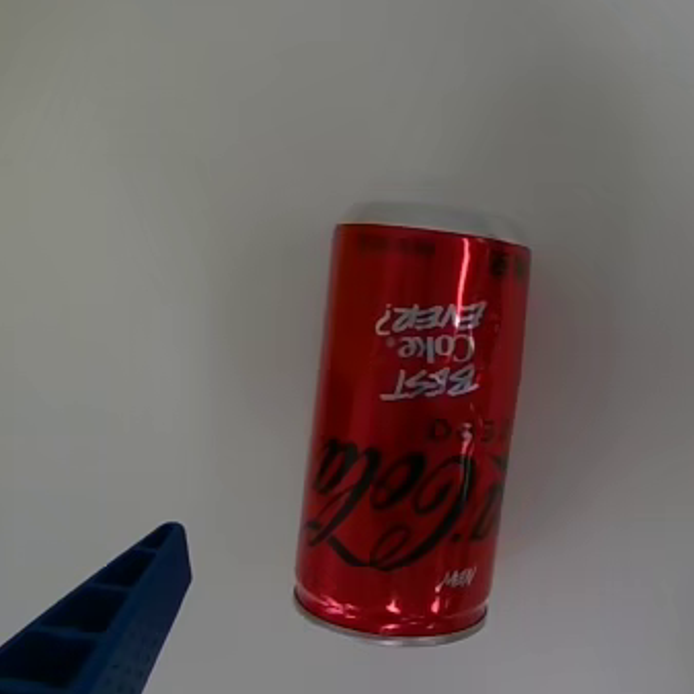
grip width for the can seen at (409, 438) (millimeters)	49
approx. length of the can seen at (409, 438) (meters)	0.12
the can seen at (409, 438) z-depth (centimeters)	19
